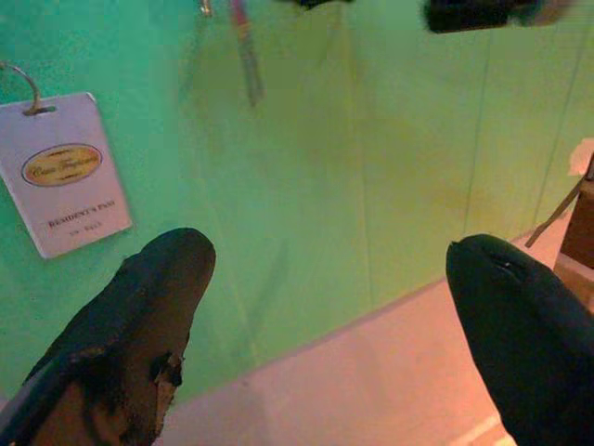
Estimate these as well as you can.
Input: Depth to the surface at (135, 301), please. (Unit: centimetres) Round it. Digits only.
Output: 6
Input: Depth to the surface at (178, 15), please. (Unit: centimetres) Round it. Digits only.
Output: 20
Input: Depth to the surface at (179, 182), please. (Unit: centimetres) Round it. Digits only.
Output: 25
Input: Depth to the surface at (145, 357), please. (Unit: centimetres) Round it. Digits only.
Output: 6
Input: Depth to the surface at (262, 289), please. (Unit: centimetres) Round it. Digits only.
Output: 33
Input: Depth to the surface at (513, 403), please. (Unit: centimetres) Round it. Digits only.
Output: 7
